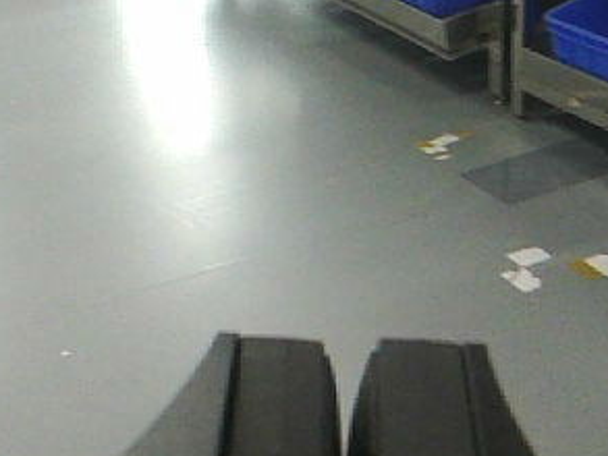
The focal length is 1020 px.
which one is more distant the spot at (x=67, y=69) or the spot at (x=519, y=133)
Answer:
spot at (x=67, y=69)
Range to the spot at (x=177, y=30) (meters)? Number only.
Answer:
3.0
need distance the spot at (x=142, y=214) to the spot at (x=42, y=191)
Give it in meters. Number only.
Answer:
0.3
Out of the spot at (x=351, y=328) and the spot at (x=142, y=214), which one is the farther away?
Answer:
spot at (x=142, y=214)
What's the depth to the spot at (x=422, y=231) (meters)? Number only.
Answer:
1.9
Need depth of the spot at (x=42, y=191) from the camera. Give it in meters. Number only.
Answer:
2.2
